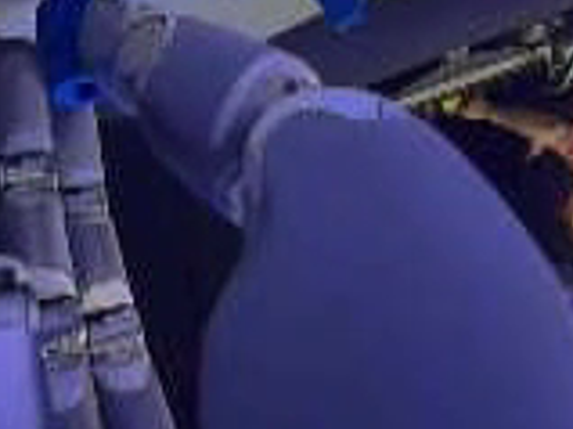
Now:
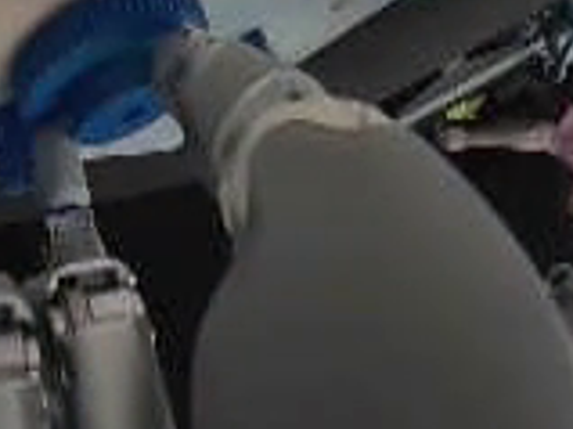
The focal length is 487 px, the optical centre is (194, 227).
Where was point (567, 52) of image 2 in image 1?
out of view
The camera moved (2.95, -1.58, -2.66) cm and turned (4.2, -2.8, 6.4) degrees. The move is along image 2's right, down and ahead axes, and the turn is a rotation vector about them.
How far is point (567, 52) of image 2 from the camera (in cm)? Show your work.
In image 1: out of view, so can't triangulate
Estimated depth ≈ 107.0 cm
